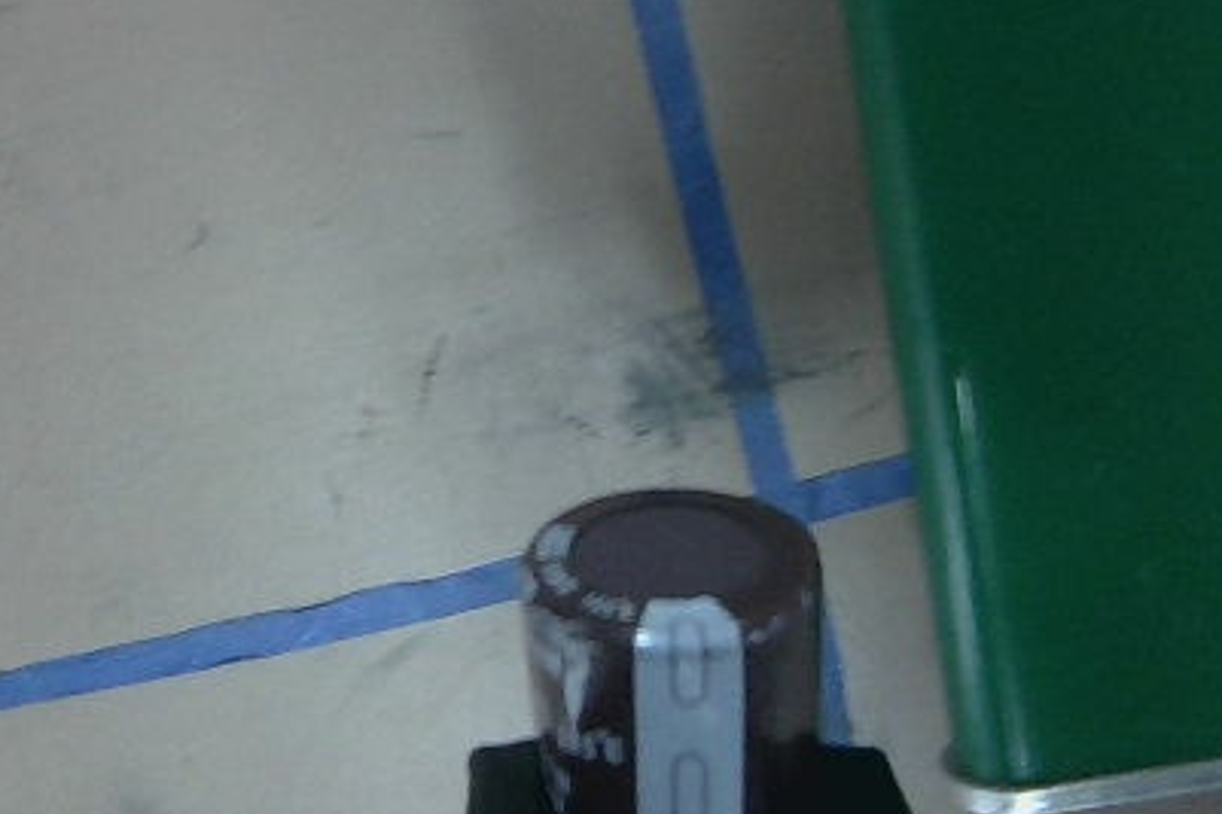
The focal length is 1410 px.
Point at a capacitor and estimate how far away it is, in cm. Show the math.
Pixel: (668, 599)
Opposite edges: (543, 772), (812, 772)
Size in pixels = 812 - 543 = 269 px
Real size ~ 2.7 cm
Distance from the camera = focal length * real size / size in pixels = 1410 * 2.7 / 269 = 14.2 cm
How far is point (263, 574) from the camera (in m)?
0.336
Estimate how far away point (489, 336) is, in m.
0.323
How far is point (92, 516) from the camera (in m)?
0.336
